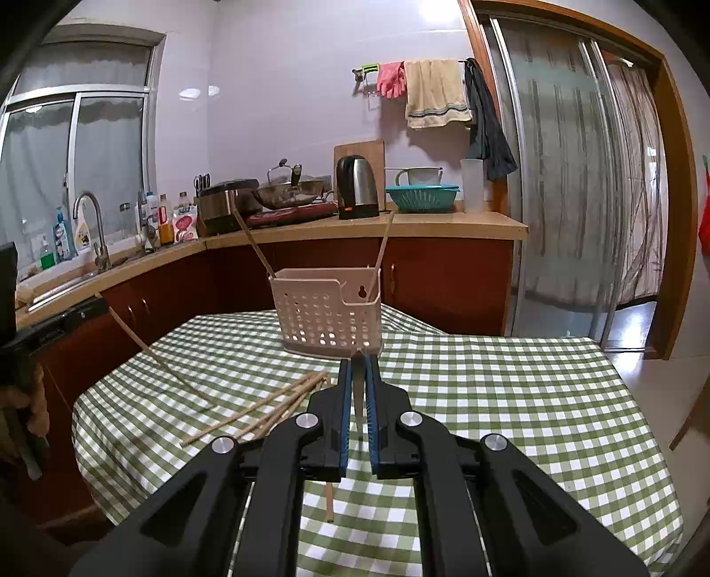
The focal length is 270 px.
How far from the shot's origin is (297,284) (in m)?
0.434

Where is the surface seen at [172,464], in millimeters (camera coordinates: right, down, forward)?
(-237, 213, 241)

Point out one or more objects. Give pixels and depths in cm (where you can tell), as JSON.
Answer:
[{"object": "chopstick", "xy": [358, 412]}, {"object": "sliding glass door", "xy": [577, 199]}, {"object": "holder", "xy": [329, 310], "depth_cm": 43.5}]

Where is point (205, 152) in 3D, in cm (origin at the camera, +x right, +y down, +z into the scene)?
(-103.9, -101.1, 146.1)

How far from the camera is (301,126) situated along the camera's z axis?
1238 mm

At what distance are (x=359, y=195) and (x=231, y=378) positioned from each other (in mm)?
716

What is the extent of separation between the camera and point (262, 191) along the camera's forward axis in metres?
1.016

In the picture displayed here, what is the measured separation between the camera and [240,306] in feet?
3.430

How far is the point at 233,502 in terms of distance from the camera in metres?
0.048

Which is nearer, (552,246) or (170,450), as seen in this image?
(170,450)

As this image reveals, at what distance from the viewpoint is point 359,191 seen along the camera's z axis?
886 millimetres

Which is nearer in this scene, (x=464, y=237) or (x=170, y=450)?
(x=170, y=450)

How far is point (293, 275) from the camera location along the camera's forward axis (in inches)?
19.64

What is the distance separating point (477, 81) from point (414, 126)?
0.382 metres

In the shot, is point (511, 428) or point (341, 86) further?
point (341, 86)

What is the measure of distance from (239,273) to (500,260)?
35.43 inches

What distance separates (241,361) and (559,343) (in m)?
0.618

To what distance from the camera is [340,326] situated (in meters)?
0.443
